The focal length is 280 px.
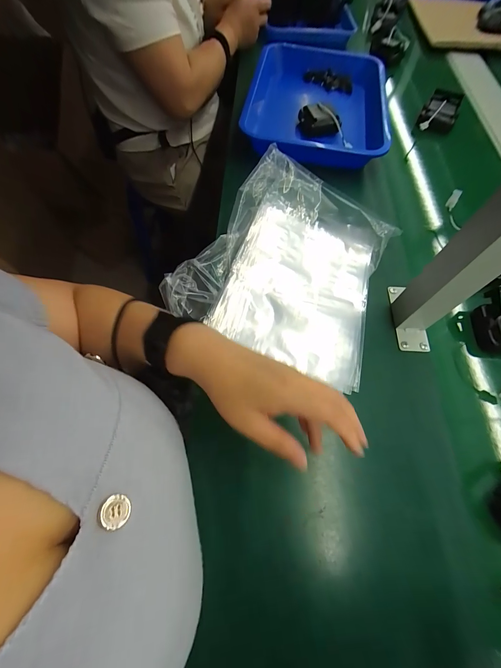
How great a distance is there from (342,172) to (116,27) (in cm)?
48.2

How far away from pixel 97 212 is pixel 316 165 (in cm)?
108.7

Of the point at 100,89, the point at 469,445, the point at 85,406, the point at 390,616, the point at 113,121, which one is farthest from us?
the point at 113,121

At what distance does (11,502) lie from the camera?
0.14 metres

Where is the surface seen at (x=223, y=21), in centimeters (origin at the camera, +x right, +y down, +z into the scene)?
(-6.4, -74.1, 66.3)

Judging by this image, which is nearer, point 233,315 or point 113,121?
point 233,315

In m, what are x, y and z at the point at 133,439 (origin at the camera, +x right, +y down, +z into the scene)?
(-0.080, 0.073, 0.191)

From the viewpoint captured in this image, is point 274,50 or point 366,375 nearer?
point 366,375

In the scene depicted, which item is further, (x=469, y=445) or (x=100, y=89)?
(x=100, y=89)

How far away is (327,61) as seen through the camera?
2.234 feet

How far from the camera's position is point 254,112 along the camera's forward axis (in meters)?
0.63

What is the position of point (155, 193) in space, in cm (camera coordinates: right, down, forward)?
(-26.9, -39.8, 79.0)

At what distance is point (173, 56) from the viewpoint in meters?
0.53

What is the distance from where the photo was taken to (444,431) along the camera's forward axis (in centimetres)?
36.0

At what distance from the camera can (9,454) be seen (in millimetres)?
144

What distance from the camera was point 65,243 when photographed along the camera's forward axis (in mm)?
1389

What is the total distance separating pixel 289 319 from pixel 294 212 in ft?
0.62

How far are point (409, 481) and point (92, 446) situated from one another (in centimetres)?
37.8

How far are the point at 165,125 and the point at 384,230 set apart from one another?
1.941ft

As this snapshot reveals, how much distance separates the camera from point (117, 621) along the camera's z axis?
5.67 inches

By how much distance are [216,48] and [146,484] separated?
82.8 centimetres

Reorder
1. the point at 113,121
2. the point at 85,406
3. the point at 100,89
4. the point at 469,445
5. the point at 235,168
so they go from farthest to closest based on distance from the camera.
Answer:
the point at 113,121, the point at 100,89, the point at 235,168, the point at 469,445, the point at 85,406

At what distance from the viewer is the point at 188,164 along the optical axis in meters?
0.77
